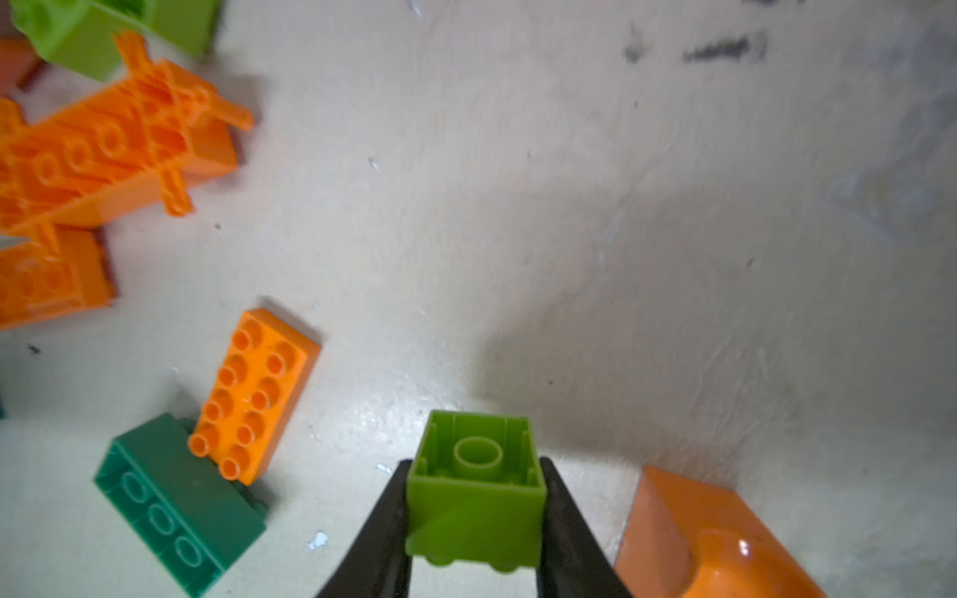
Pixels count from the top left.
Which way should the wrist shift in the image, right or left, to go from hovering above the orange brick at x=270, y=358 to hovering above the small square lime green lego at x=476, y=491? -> right
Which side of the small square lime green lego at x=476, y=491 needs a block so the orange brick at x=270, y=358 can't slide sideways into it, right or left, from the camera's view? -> left
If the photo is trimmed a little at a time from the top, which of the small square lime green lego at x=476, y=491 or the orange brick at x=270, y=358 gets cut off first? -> the orange brick
